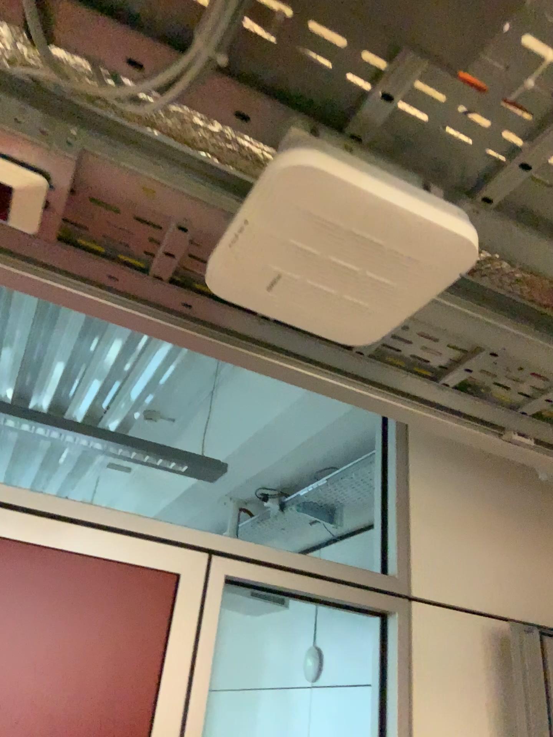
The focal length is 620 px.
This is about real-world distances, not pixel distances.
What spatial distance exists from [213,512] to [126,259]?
313cm

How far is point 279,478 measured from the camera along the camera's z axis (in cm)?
330

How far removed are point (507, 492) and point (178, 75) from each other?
143cm

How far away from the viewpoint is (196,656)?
1110 mm

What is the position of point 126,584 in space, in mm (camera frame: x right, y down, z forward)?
(-271, 407, 1121)

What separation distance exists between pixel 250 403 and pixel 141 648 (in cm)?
170

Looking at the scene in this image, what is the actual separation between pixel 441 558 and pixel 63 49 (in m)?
1.30

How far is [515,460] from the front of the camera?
1.27 meters

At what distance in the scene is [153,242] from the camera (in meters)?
0.74

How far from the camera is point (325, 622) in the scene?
3.02 m

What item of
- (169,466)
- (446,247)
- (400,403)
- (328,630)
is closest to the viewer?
(446,247)

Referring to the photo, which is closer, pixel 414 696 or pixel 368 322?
pixel 368 322

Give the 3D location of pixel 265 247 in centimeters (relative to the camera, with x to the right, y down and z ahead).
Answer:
(-1, -11, 60)

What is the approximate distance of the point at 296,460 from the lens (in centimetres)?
304

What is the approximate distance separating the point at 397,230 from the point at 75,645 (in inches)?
35.1

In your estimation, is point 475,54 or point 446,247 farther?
point 446,247

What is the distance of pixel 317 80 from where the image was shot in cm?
54

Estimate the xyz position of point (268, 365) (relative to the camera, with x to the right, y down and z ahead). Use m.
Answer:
(-0.01, 0.01, 0.93)

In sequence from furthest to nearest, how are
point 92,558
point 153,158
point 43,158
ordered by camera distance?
point 92,558 → point 153,158 → point 43,158

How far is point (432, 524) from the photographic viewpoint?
1.48 meters

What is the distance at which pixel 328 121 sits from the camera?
1.84ft

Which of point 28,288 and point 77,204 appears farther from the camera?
point 28,288

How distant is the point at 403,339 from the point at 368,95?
398 mm
